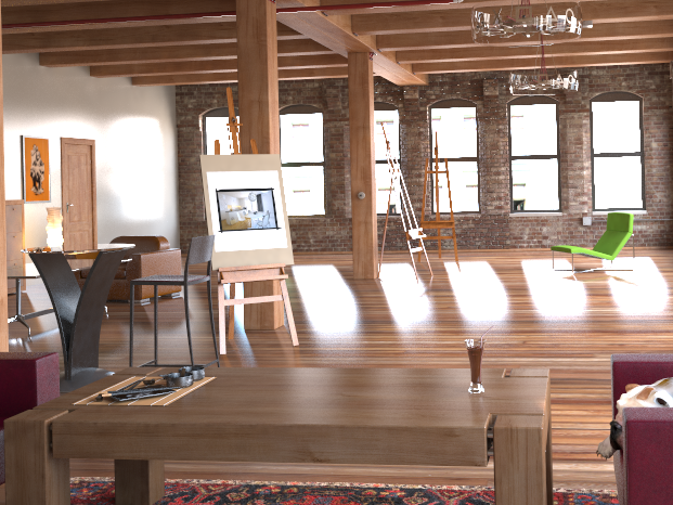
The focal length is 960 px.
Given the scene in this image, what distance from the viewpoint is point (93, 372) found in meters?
6.62

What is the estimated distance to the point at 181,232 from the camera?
18.9 meters

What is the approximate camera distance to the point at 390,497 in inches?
156

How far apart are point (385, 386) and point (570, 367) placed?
331 centimetres

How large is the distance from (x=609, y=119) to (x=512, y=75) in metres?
6.72

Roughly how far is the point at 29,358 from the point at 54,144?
10.8 metres

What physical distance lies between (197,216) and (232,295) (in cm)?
1073

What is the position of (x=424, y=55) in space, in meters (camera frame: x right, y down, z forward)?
(1.31, -2.94, 14.12)

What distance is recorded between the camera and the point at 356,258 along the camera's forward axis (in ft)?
43.0

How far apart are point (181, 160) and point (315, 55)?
16.9 ft

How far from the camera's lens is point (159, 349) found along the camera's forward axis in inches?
315

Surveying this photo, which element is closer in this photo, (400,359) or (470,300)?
(400,359)

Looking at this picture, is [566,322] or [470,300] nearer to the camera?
[566,322]

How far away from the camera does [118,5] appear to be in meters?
10.5

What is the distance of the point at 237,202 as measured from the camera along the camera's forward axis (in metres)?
7.91

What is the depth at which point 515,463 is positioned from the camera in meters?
2.89

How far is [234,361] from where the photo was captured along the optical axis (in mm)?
7309

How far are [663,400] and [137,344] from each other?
5892mm

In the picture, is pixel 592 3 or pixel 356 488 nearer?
pixel 356 488

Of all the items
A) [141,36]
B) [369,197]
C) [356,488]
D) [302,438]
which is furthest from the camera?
[369,197]

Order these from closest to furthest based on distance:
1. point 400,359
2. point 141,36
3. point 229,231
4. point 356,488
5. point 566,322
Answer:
point 356,488, point 400,359, point 229,231, point 566,322, point 141,36

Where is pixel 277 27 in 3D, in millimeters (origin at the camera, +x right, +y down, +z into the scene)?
(-715, -2738, 11613)

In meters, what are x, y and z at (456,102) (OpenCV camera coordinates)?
(2.23, -2.78, 17.55)
